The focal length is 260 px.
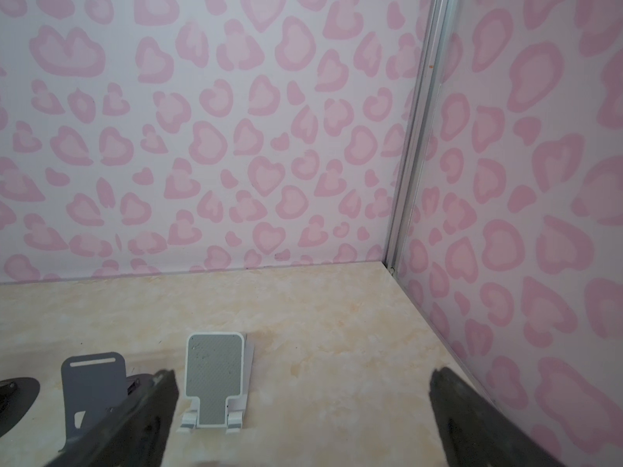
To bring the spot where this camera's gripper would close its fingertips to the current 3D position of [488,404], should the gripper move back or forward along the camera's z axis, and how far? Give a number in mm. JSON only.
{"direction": "back", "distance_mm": 18}

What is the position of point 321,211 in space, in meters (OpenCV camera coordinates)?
(0.020, -0.044, 0.581)

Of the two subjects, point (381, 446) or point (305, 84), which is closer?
point (381, 446)

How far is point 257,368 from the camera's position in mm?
365

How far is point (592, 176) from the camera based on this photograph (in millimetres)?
286

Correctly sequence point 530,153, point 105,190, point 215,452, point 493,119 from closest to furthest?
point 215,452
point 530,153
point 493,119
point 105,190

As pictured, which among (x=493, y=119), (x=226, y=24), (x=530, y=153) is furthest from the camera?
(x=226, y=24)

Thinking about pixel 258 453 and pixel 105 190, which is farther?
pixel 105 190

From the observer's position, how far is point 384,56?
0.479 m

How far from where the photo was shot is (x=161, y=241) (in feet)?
1.762

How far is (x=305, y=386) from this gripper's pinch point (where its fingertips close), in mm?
290

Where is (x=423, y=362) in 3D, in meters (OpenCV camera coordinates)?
(0.165, 0.179, 0.393)

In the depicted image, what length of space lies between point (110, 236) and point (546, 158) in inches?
28.37

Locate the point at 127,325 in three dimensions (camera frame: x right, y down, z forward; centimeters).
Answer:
(-30.0, 14.0, 41.2)

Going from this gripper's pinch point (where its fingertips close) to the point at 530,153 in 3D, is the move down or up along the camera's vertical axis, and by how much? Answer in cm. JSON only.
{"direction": "up", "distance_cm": 14.7}

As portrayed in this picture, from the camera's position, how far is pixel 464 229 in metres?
0.455

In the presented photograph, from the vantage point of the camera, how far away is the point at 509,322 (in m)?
0.382

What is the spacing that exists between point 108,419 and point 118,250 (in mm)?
575

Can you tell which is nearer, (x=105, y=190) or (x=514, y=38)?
(x=514, y=38)

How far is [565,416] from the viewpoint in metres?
0.318

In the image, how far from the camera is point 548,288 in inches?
13.11

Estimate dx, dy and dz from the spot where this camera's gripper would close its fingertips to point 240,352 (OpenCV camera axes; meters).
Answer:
(-0.078, 0.077, 0.201)

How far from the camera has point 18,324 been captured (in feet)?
1.305

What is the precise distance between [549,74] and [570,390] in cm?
34.7

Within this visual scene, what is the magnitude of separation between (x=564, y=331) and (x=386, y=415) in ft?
0.753

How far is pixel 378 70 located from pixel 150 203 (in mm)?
495

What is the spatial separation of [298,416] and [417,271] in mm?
390
